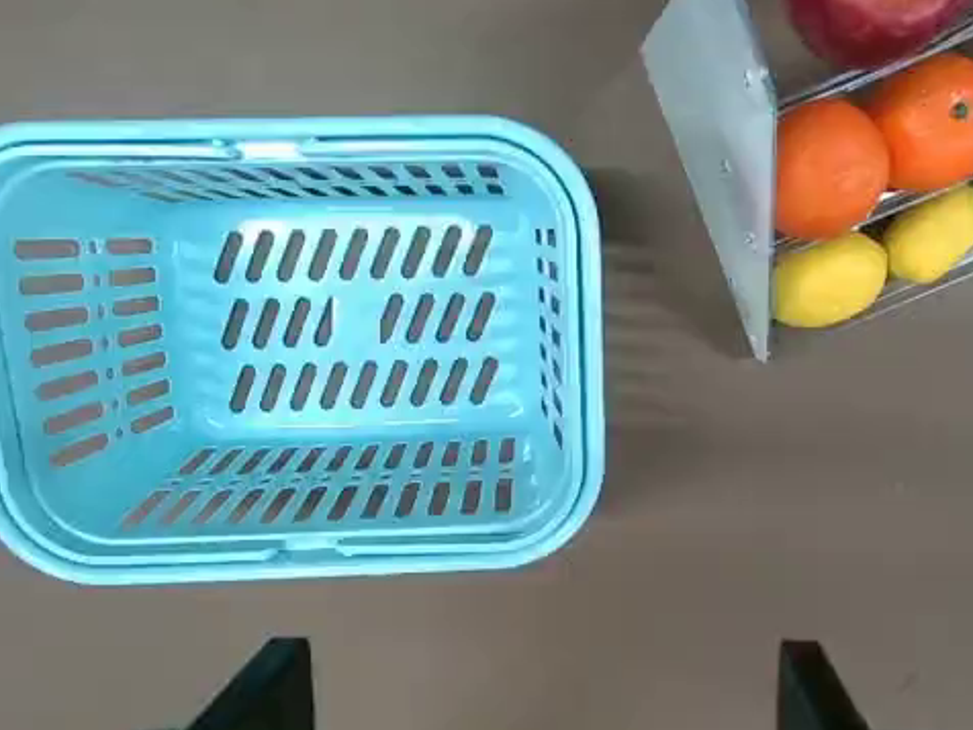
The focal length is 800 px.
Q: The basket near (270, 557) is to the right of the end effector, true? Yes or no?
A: no
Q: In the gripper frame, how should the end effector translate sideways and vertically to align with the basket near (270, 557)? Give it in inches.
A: 6.6 in left and 2.7 in down.
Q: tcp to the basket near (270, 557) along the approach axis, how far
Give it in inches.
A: Roughly 10.0 in.
